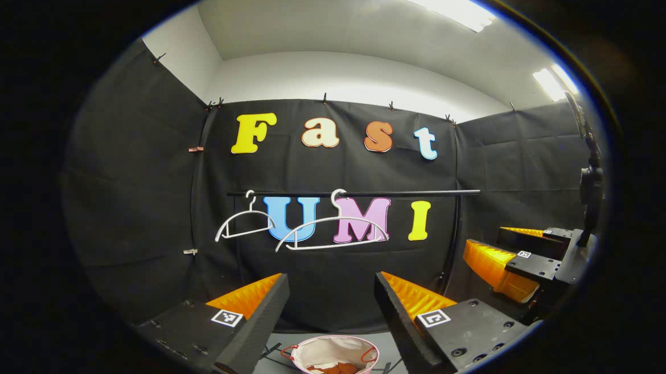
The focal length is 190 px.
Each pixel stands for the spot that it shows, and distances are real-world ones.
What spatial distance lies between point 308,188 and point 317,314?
953 millimetres

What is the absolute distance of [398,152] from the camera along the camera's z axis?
1.10 metres

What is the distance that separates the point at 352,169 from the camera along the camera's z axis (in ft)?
3.58

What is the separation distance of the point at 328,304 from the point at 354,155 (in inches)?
43.28

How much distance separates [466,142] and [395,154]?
0.59m

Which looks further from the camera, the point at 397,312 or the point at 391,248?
the point at 391,248

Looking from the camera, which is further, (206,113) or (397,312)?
(206,113)

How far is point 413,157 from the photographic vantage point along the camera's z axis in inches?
43.04

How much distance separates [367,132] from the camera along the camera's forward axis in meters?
1.14

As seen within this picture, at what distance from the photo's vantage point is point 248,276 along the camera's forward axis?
91.8 centimetres

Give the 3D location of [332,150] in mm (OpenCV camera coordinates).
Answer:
(-2, -262, 1121)

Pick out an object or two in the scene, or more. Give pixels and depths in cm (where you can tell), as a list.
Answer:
- black stand (590, 189)
- black rail (355, 194): 53.4 cm
- round pink laundry hamper (336, 366)

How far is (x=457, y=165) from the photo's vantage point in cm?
110.6

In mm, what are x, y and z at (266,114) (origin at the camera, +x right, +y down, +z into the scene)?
(-463, -578, 1117)

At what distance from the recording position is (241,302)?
0.09m

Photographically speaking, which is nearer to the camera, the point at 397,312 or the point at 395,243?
the point at 397,312

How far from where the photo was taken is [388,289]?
0.364ft

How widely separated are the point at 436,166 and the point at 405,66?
5.656 feet
